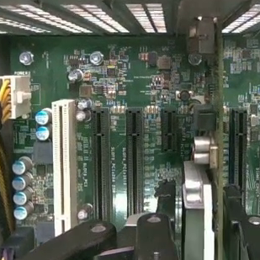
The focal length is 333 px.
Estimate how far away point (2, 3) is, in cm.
9.9
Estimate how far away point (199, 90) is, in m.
0.199
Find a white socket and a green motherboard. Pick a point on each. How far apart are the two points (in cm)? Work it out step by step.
White socket: pixel (65, 161), depth: about 18.6 cm
Green motherboard: pixel (122, 82), depth: about 19.8 cm
Gap across the image: about 5.4 cm
Depth gap = 19.8 - 18.6 = 1.2 cm
Total distance = sqrt(gap across the image^2 + depth gap^2) = sqrt(5.4^2 + 1.2^2) = 5.5 cm
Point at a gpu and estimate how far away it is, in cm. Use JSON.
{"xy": [196, 202], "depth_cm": 13.4}
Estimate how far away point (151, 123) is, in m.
0.200
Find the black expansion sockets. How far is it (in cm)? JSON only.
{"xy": [135, 148], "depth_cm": 19.9}
